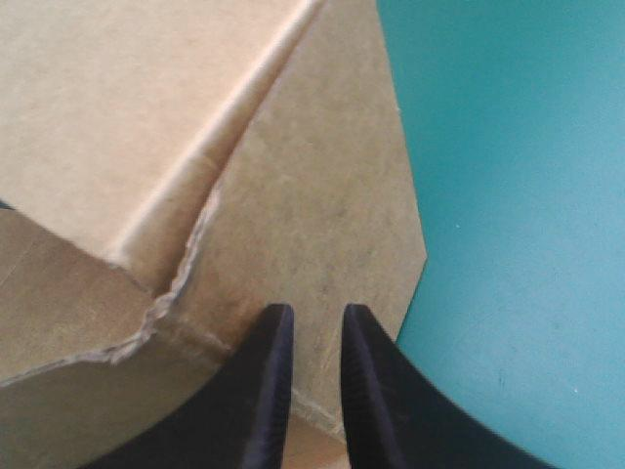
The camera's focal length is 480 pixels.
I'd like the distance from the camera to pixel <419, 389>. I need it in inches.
3.2 in
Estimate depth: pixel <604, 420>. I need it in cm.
21.4 cm
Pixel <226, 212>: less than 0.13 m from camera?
yep
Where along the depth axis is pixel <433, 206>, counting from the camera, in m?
0.281 m
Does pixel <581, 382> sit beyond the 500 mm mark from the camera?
nope
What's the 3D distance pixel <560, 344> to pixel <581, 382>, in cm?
1.8 cm
